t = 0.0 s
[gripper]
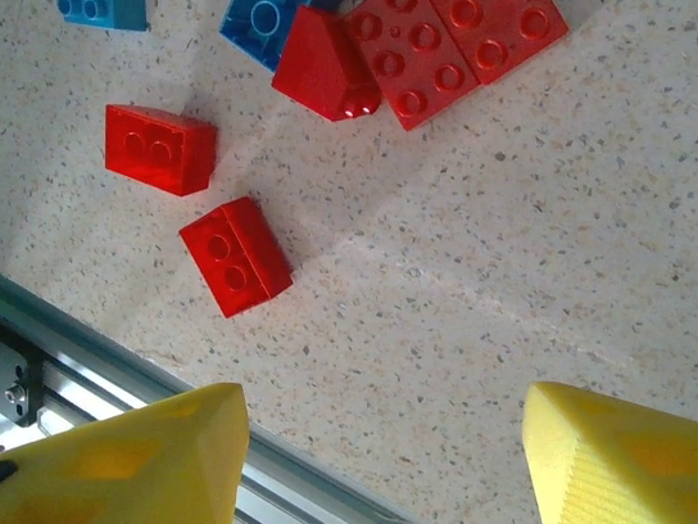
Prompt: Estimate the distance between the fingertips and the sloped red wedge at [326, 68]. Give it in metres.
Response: 0.123 metres

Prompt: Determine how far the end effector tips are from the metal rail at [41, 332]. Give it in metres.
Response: 0.343 metres

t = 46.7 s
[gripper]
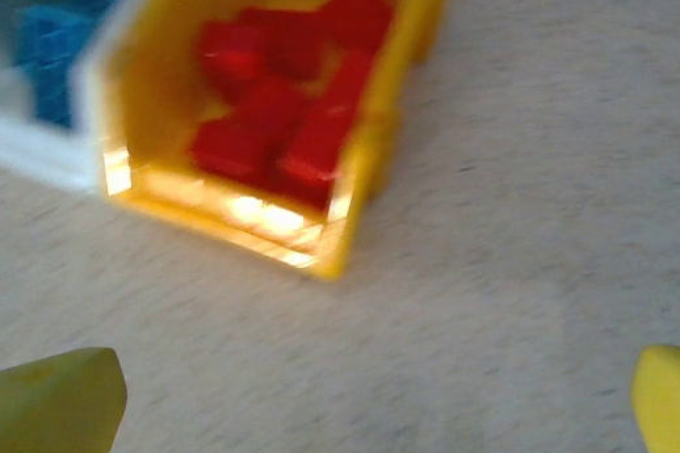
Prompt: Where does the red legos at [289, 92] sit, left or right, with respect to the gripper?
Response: left

